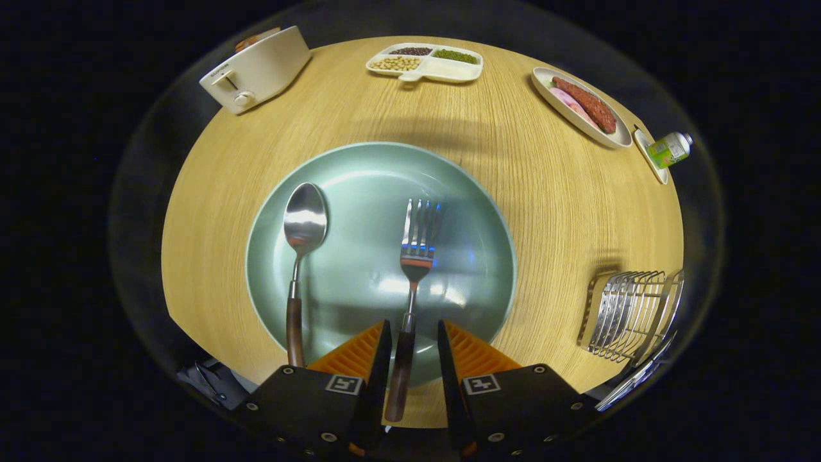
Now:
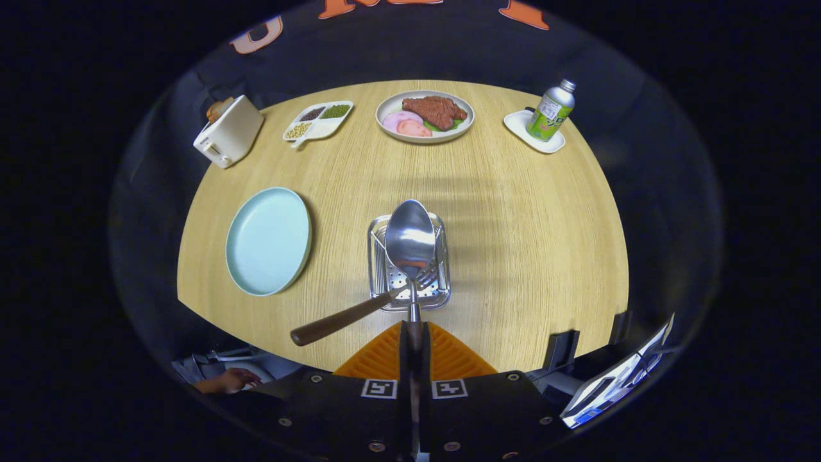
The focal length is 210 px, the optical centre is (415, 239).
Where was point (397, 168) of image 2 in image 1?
[586, 163]
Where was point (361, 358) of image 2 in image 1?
on the gripper
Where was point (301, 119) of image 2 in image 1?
[394, 53]
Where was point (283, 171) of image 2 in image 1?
[377, 113]
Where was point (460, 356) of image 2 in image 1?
on the gripper
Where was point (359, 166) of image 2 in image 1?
[540, 146]
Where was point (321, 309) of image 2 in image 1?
hidden
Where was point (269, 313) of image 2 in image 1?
hidden
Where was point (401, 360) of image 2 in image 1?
on the gripper
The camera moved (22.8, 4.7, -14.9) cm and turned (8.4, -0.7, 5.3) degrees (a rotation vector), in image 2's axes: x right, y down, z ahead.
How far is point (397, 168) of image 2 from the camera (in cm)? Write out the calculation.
Same point in image 1: (586, 163)
Lens distortion: too large to triangulate
Depth by eye: about 33.4 cm
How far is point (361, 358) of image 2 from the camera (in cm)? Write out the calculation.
Same point in image 1: it moves with the camera, so can't triangulate
Depth by eye: about 9.2 cm
